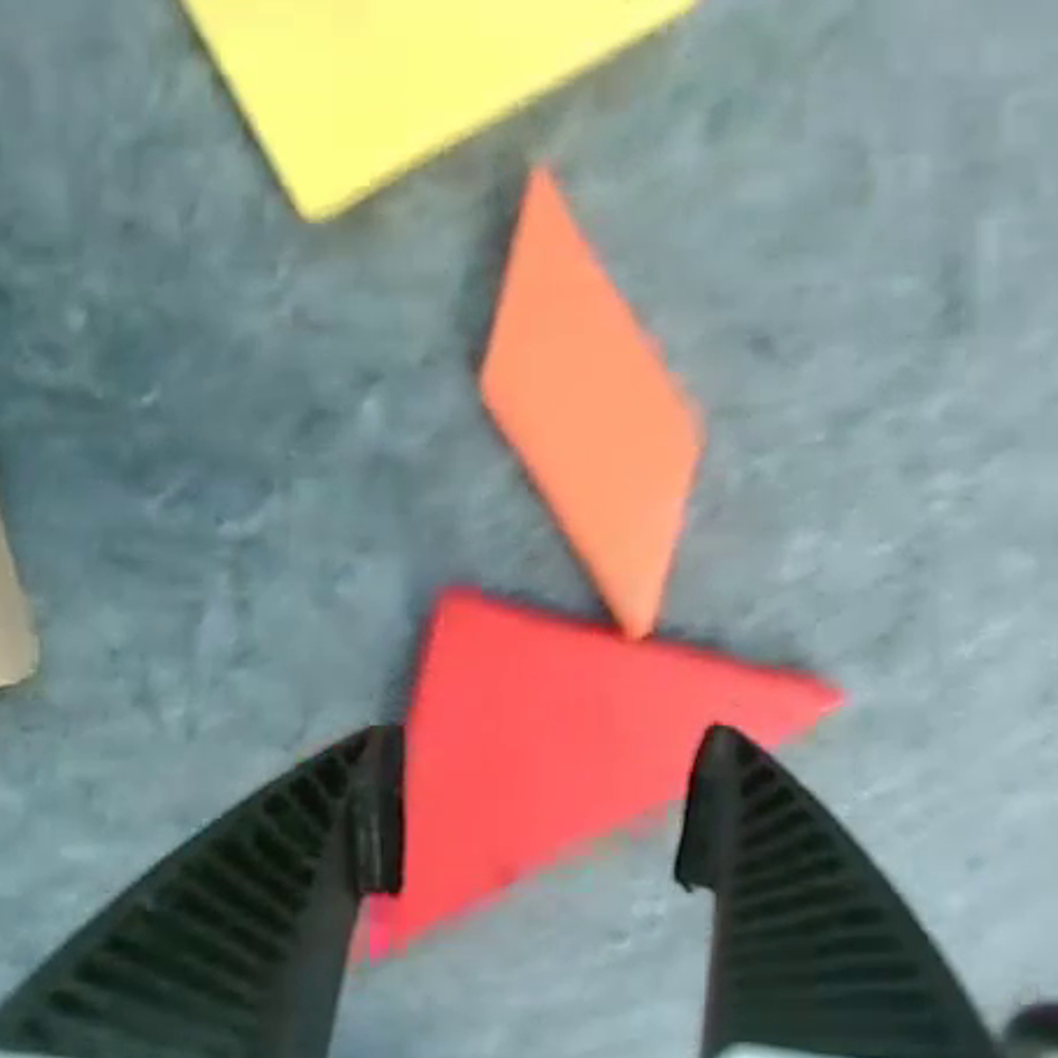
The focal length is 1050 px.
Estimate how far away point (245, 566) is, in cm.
17.8
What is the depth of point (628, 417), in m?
0.163
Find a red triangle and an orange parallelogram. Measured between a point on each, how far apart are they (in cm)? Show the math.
Red triangle: at (561, 745), depth: about 17.3 cm
Orange parallelogram: at (596, 431), depth: about 16.4 cm
Difference in the image plane: about 5.1 cm
Depth difference = 17.3 - 16.4 = 0.9 cm
Total distance = sqrt(difference in the image plane^2 + depth difference^2) = sqrt(5.1^2 + 0.9^2) = 5.2 cm
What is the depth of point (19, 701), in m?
0.184
